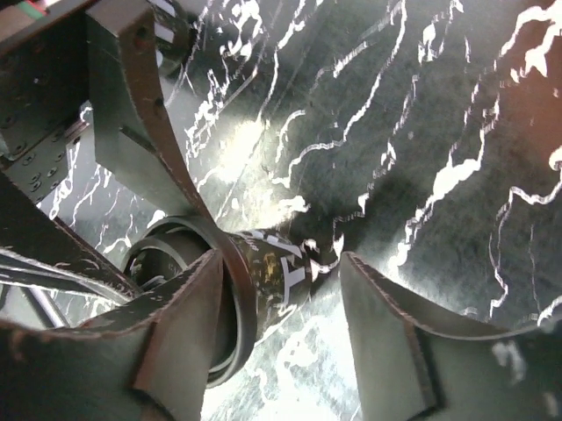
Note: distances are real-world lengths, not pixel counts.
Determine the distance from point (165, 53) to point (336, 91).
Answer:
Straight line: 0.142 m.
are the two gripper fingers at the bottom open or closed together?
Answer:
they're open, with a gap between them.
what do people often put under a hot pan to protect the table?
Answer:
a trivet
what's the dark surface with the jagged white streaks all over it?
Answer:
it's a black marble-look surface with white veins.
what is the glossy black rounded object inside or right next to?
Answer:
a black ring-shaped part
At what distance from the camera does point (400, 330) appear?
Answer:
Estimated at 0.072 m.
How far into the scene is the spot located at (272, 267), counting from the camera?
Answer:
Maybe 0.184 m.
How far is the spot located at (272, 267) located from point (310, 275)?
Answer:
0.059 m
